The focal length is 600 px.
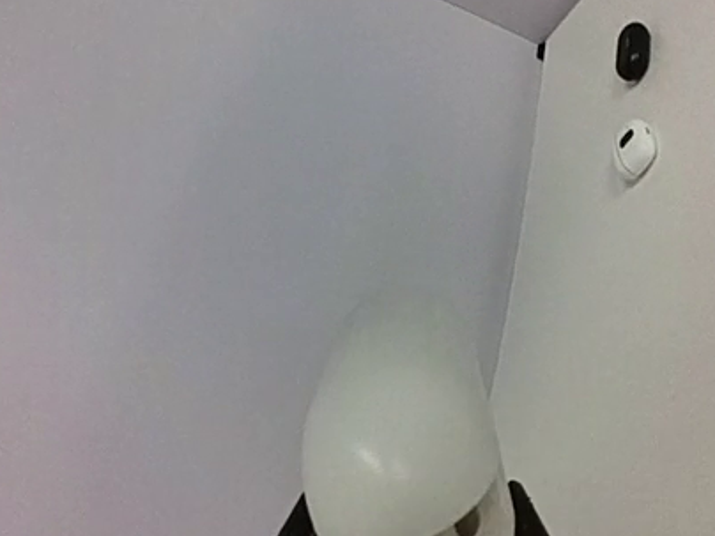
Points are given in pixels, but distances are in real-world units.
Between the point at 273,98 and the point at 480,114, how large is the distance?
11.29 inches

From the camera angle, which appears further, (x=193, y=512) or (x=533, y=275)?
(x=533, y=275)

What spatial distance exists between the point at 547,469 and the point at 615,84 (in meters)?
0.394

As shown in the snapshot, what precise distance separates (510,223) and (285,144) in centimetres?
30.2

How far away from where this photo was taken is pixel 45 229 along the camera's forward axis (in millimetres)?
600

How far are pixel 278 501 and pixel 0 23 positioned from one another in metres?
0.672

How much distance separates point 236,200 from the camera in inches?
26.41

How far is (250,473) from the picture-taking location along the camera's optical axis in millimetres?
584

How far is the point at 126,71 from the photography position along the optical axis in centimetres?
68.1

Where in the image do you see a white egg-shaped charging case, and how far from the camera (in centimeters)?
(400, 469), 6.8 centimeters

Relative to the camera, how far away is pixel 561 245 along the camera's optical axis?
1.938 ft

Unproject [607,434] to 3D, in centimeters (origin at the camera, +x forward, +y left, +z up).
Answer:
(41.2, -18.3, -12.8)

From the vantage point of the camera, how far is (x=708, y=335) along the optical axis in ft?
1.113

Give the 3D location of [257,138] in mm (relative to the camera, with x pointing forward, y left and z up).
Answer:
(701, 120, 152)

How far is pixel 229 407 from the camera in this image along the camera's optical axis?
1.967ft

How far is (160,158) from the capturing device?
660mm

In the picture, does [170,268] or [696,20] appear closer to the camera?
[696,20]
